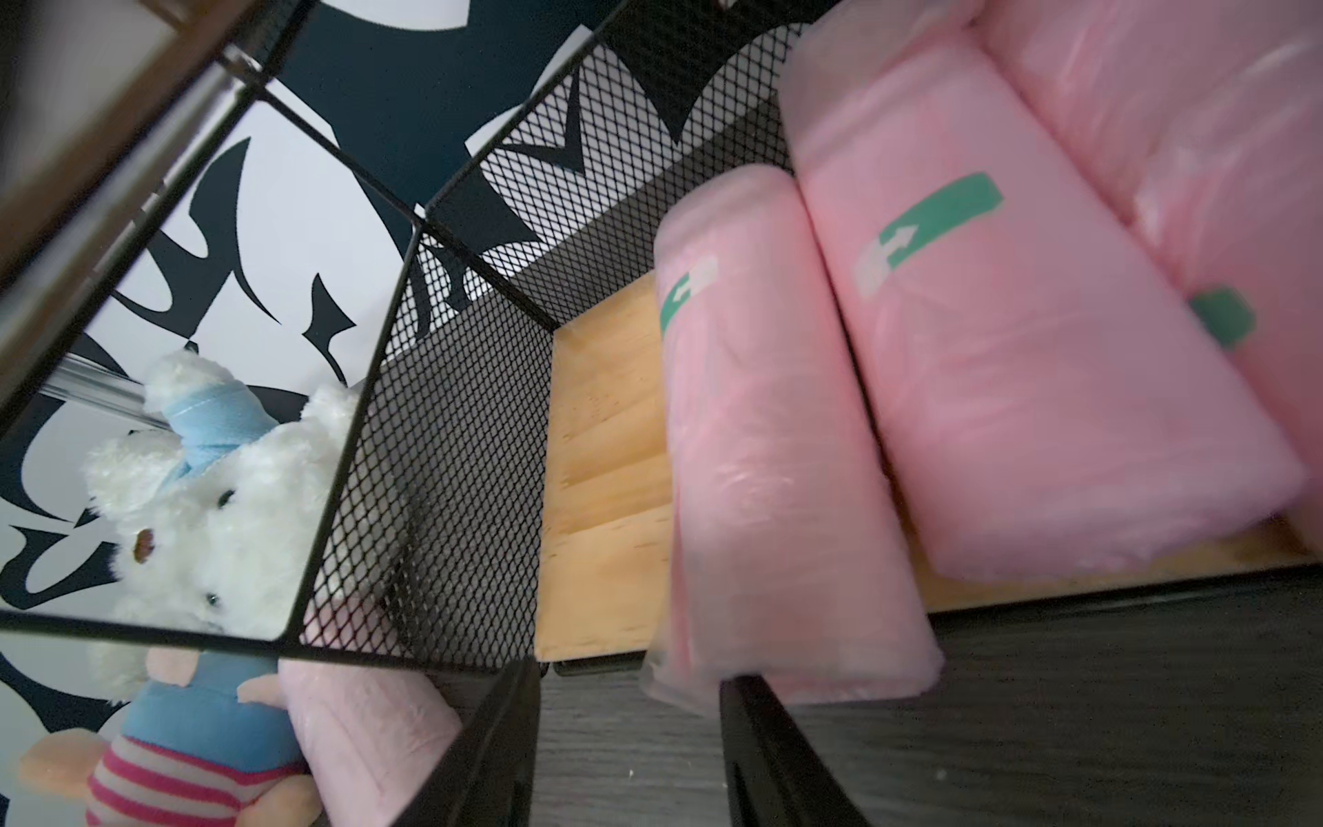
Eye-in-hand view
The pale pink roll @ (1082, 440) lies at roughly 6.7 cm from the camera.
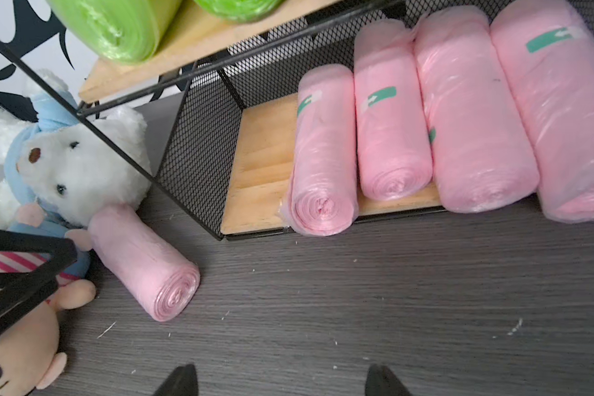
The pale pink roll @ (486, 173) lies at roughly 16.9 cm from the camera.
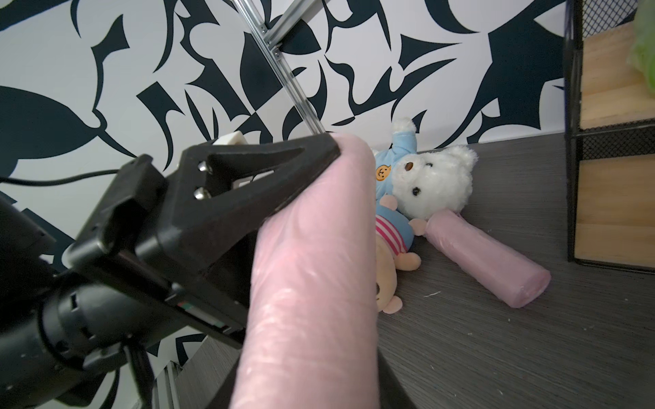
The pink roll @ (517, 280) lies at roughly 23.9 cm from the camera.
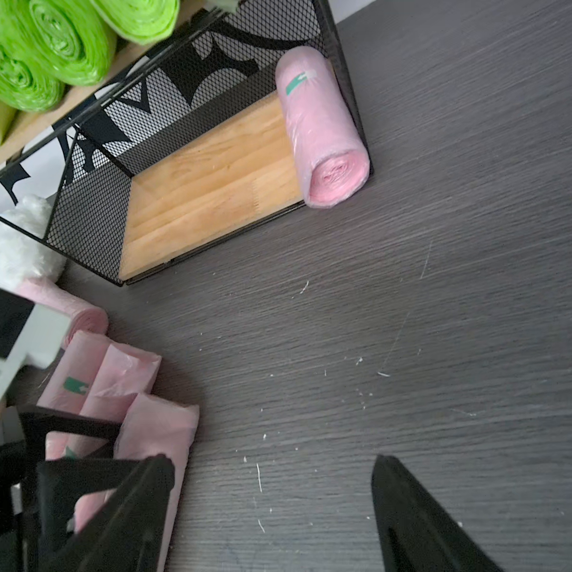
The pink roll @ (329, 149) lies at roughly 22.6 cm from the camera.
